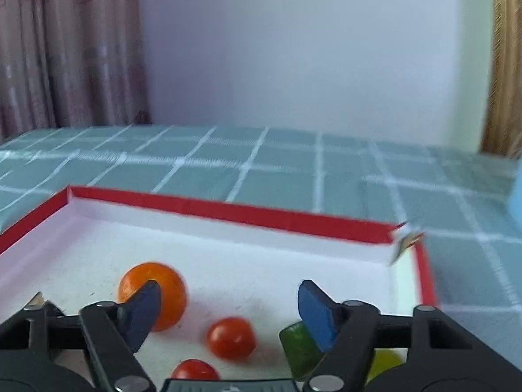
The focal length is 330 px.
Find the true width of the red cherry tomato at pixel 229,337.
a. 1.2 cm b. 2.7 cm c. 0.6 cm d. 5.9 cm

b

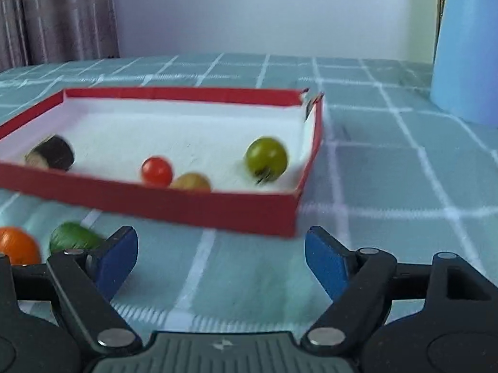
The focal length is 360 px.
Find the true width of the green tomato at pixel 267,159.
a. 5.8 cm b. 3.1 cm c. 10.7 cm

b

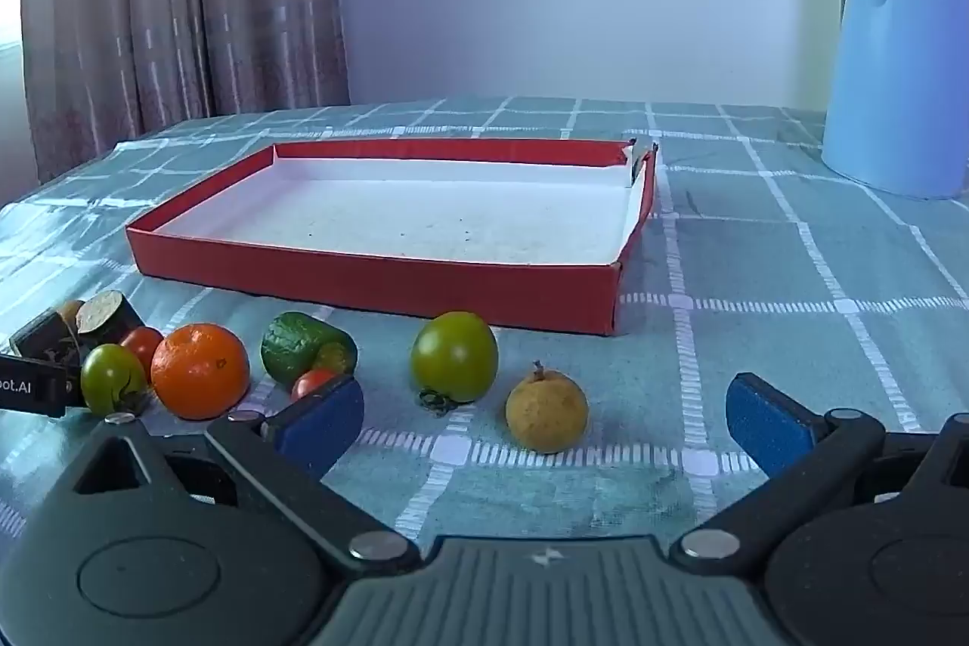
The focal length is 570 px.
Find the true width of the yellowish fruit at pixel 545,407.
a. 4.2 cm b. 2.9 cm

b

